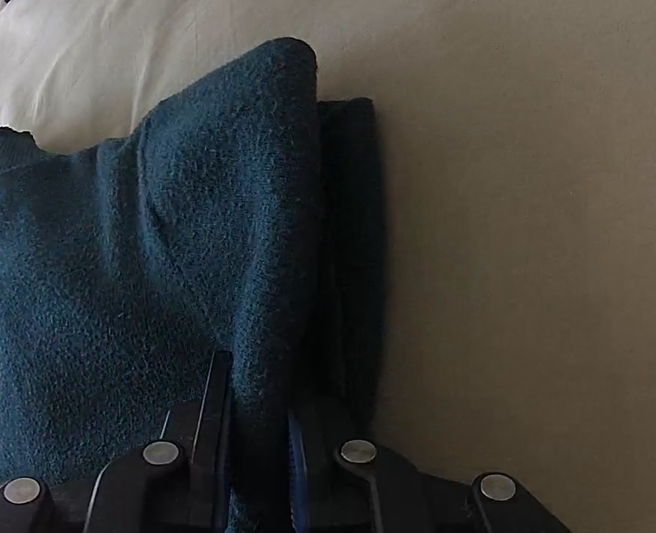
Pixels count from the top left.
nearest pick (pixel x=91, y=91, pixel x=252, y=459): Pixel x=252, y=459
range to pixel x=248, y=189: 112 mm
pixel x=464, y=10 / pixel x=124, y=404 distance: 161 mm
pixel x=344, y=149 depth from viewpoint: 130 mm
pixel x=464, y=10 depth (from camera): 116 mm
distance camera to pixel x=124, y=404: 132 mm
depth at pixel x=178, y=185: 127 mm
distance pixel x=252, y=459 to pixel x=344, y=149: 87 mm
